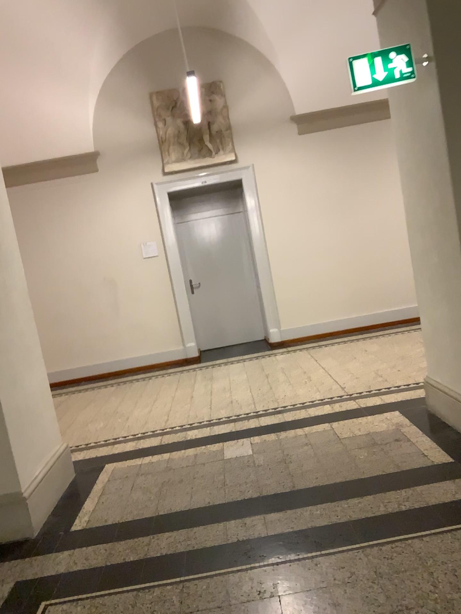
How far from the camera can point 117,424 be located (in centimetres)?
464

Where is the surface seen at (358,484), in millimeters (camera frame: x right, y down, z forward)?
(703, 1010, 2803)

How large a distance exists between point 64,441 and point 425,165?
3.50 m

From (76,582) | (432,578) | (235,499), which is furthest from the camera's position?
(235,499)

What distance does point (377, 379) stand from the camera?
4.62 metres

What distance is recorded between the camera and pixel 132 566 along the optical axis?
2.41 metres

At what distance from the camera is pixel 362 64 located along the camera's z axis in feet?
9.46

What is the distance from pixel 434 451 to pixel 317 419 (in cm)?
104

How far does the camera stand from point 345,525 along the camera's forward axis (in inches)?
95.7

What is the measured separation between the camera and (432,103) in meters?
2.89

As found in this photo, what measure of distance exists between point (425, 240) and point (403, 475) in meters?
1.49

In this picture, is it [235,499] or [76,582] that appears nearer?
[76,582]

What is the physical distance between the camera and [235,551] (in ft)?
7.81

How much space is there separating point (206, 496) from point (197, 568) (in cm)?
66

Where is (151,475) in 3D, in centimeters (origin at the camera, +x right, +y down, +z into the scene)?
(-52, 116, 339)

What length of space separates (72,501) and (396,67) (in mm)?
3230

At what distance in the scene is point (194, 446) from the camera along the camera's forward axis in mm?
3801

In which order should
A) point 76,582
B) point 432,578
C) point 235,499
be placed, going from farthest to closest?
point 235,499 > point 76,582 > point 432,578

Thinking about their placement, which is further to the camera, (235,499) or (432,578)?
(235,499)

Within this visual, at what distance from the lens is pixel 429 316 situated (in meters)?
3.46

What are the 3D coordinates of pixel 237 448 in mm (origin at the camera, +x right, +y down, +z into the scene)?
(59, 1051, 3625)

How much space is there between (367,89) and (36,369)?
2.70 m
